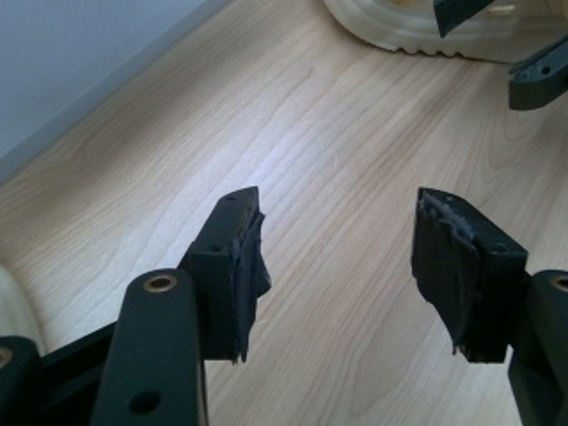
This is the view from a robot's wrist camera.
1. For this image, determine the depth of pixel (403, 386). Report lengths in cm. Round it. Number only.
18
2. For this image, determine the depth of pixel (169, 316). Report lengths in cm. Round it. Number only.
6
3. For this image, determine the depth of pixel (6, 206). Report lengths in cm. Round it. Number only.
18
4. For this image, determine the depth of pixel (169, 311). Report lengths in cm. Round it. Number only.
7
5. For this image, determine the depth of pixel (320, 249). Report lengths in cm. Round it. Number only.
20
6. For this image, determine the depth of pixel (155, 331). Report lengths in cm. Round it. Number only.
6
